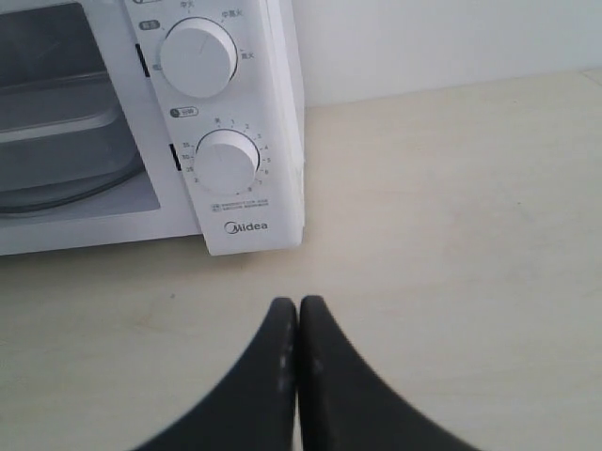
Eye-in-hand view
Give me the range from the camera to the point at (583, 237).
Approximately 375mm.
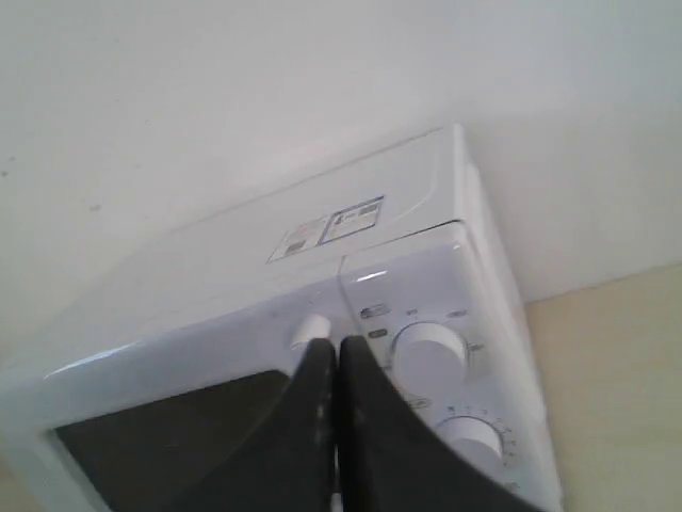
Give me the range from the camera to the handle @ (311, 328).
Approximately 329mm.
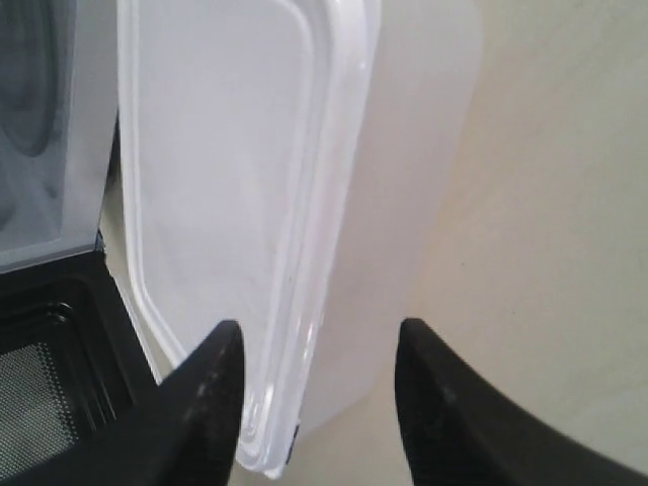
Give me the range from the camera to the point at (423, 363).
Approximately 95mm.
